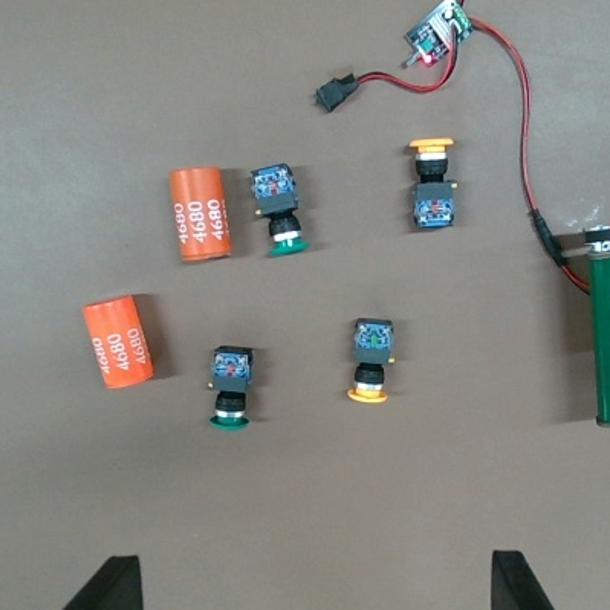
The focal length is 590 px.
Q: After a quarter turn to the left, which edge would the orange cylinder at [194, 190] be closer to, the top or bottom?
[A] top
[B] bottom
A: [B]
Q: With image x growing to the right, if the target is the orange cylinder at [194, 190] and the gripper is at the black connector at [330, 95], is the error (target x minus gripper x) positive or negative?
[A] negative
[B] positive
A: [A]
